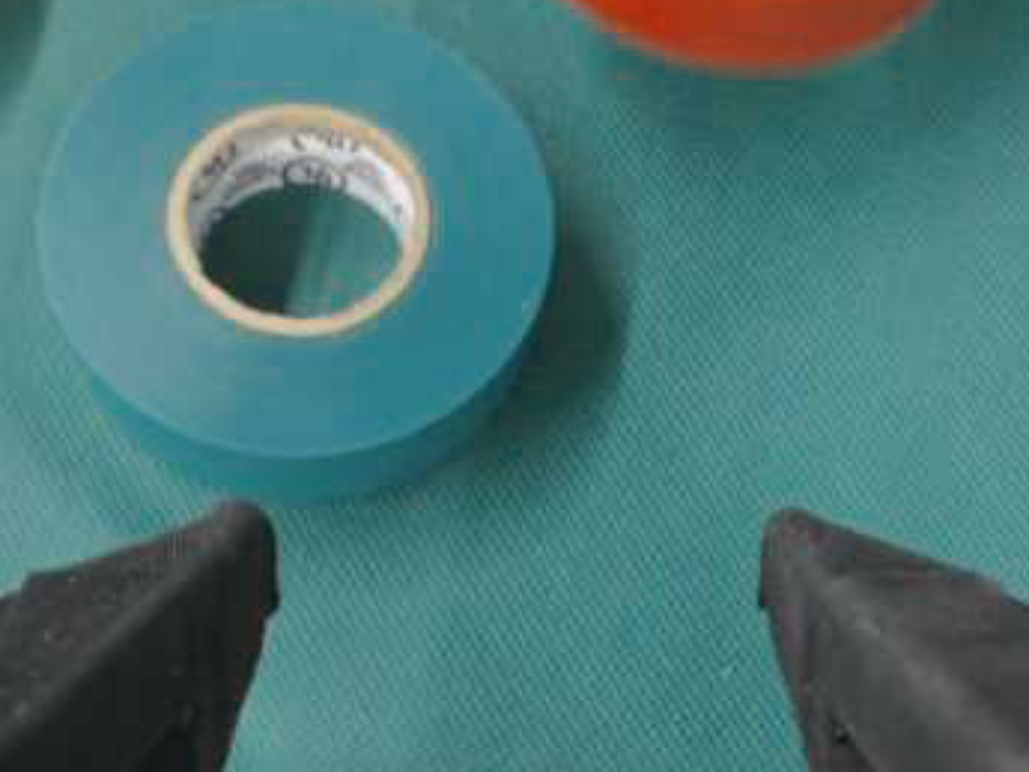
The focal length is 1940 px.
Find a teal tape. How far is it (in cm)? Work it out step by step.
Location: (347, 102)
Endpoints: (156, 46), (454, 444)
Span in the image = √((454 − 156)² + (444 − 46)²) = 497 px
Physical span ≈ 7.3 cm
Distance from the camera = focal length × physical span ÷ span in the image = 1940 × 7.3 ÷ 497 = 28.5 cm
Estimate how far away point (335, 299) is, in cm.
28.7
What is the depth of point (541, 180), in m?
0.28
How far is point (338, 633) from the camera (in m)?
0.27
